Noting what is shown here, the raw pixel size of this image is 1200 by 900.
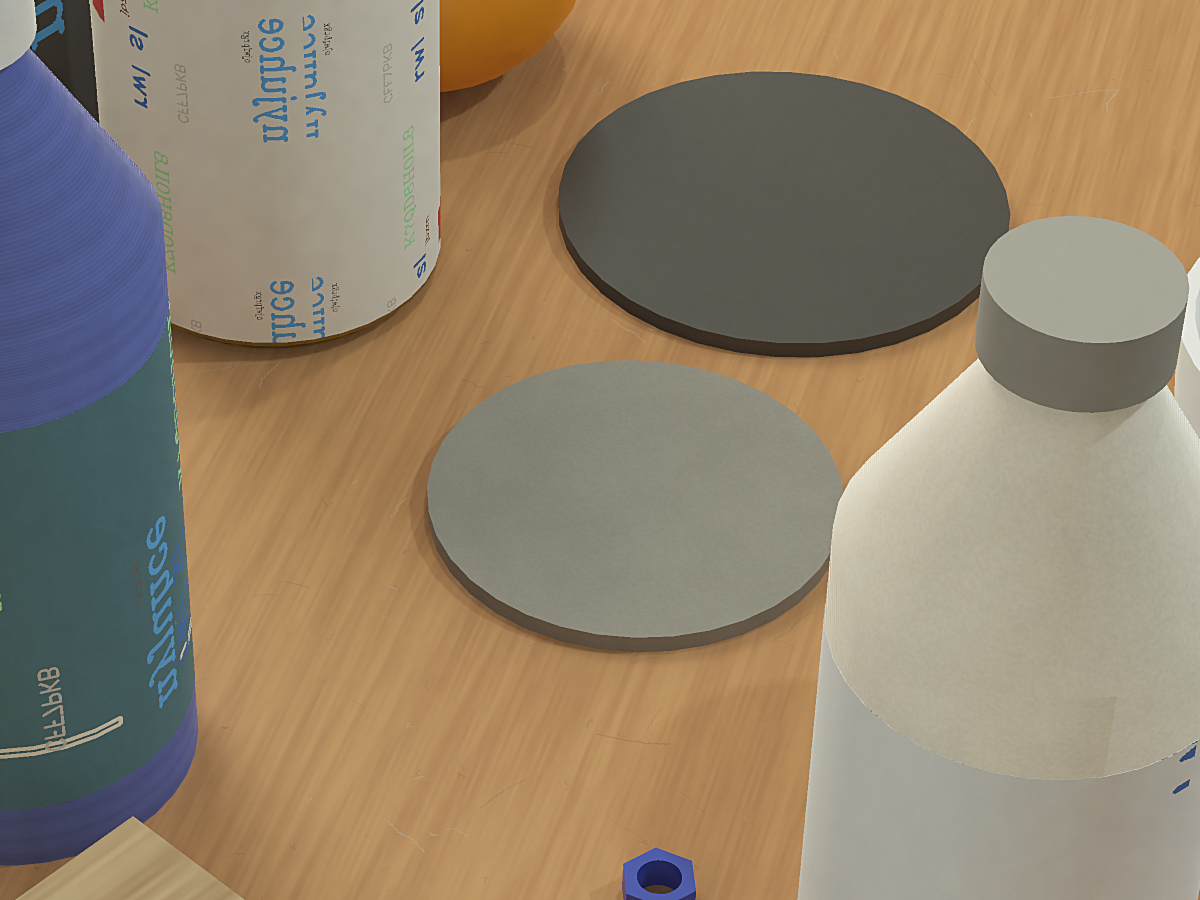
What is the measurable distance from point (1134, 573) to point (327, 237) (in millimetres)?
274

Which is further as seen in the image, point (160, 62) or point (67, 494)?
point (160, 62)

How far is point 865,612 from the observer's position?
1.757 feet

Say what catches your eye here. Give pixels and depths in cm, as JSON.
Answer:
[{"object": "bottle", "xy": [1023, 605], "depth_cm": 52.1}]

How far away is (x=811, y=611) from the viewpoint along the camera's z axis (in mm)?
713

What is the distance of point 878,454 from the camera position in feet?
1.812

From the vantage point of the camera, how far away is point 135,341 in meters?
0.596

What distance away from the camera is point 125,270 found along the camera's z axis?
1.929 feet

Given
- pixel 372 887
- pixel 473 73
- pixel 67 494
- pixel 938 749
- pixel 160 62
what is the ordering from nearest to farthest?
pixel 938 749, pixel 67 494, pixel 372 887, pixel 160 62, pixel 473 73

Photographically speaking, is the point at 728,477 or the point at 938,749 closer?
the point at 938,749

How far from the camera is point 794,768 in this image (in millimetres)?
679

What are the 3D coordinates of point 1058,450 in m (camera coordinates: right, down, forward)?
(0.067, 0.000, 0.516)

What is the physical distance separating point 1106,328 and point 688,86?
1.148ft

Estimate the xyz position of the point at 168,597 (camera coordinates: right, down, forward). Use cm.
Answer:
(-7.8, 2.7, 64.0)

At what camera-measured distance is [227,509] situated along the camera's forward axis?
2.399 ft

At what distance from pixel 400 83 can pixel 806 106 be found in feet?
0.445

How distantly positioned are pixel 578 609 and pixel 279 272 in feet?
0.347

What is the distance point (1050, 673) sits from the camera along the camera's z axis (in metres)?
0.522
